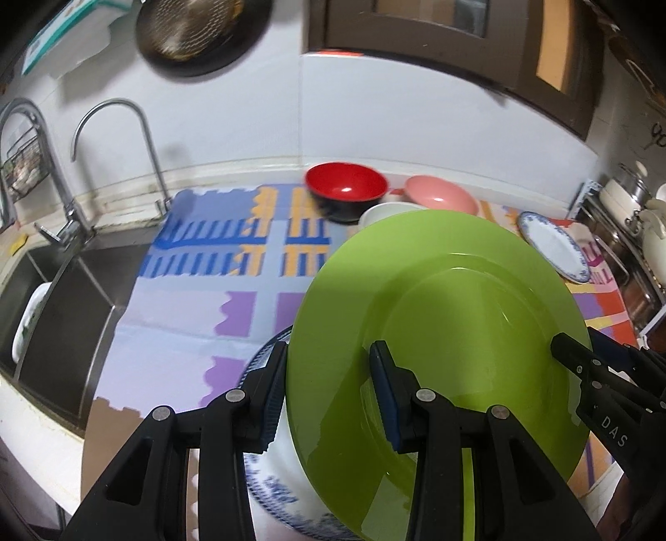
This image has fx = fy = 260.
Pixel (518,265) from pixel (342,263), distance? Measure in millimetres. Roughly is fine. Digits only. 139
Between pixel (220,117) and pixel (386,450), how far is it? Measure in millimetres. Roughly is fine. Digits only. 468
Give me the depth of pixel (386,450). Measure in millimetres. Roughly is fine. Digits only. 96
